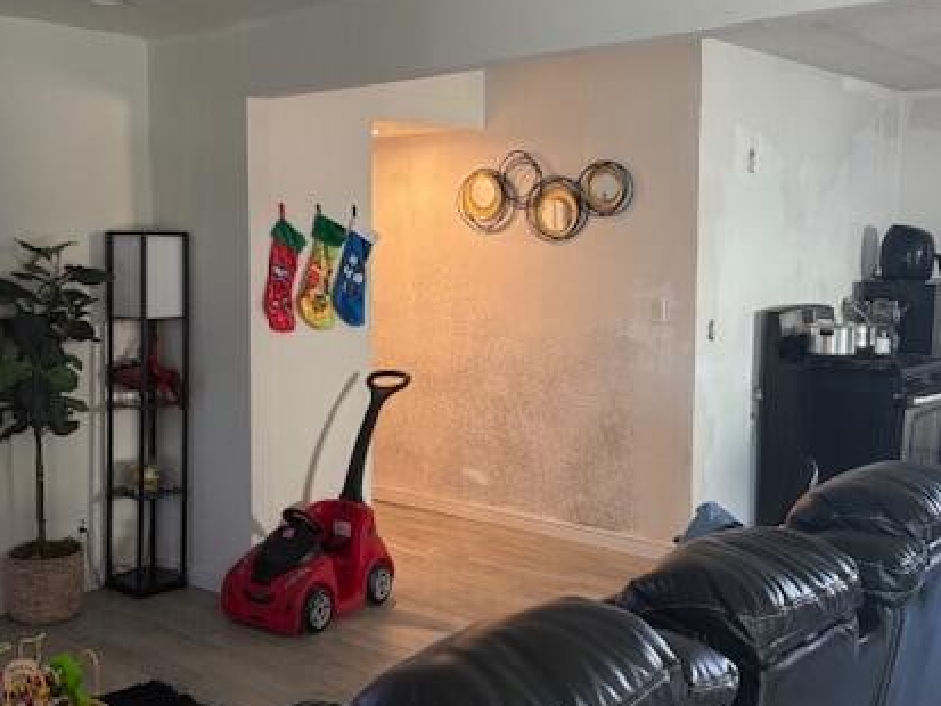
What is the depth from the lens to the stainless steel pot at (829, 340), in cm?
530.9
